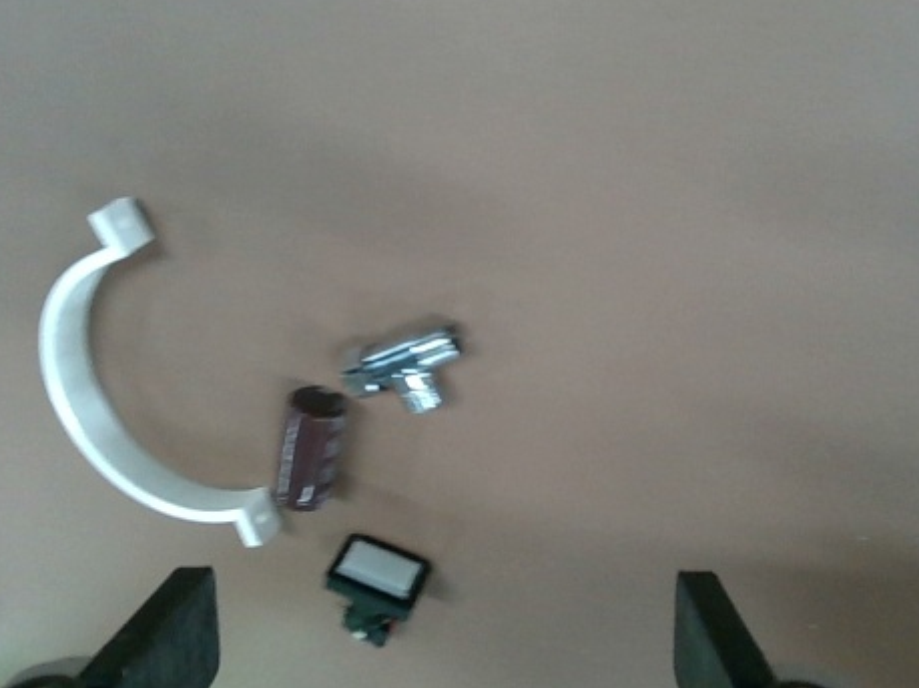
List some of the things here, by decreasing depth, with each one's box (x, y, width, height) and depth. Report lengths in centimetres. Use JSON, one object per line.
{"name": "brown cylindrical capacitor", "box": [275, 385, 70, 126], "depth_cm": 38.8}
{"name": "silver metal pipe fitting", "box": [341, 323, 121, 90], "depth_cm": 37.1}

